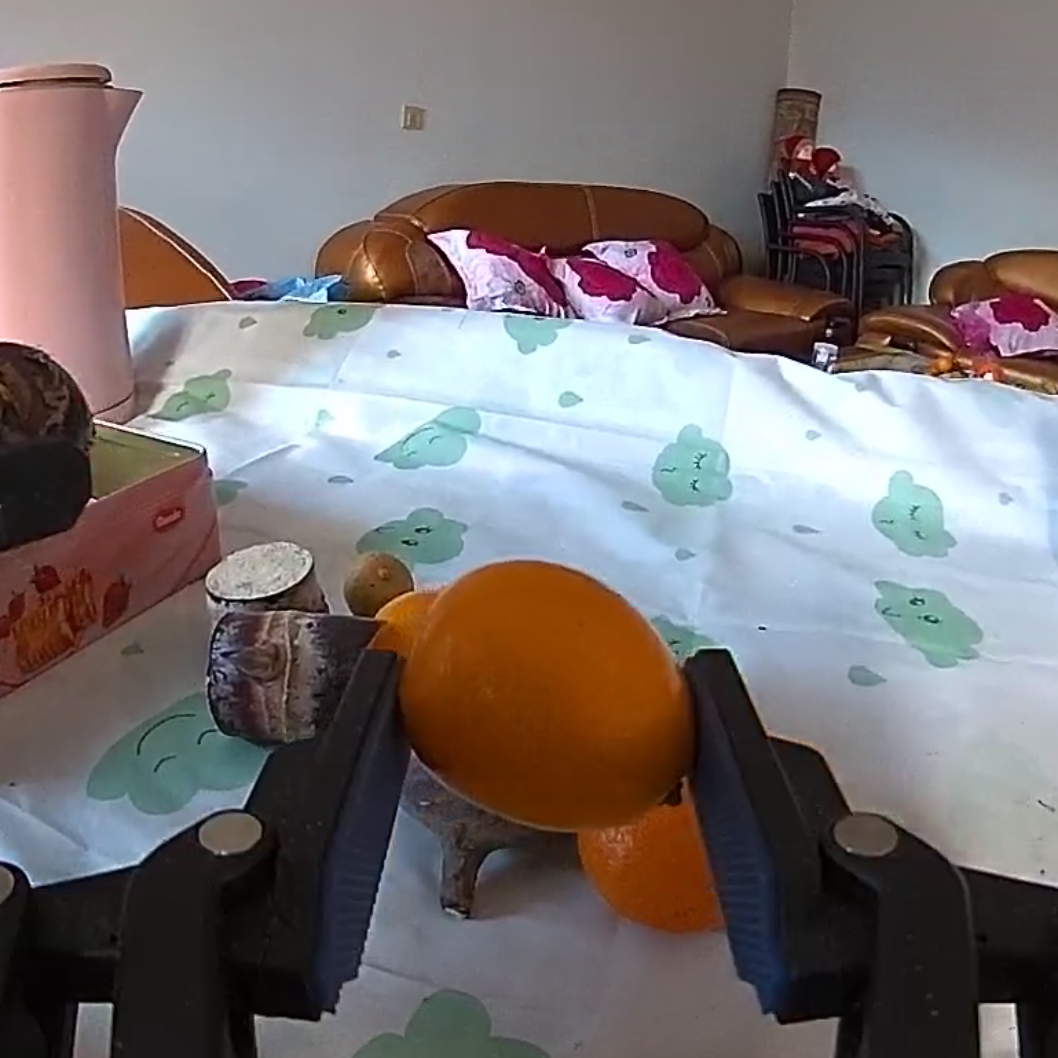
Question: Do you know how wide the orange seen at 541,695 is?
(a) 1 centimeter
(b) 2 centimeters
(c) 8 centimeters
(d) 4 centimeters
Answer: (d)

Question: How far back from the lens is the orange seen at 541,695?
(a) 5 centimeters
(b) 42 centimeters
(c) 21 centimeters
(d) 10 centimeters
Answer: (d)

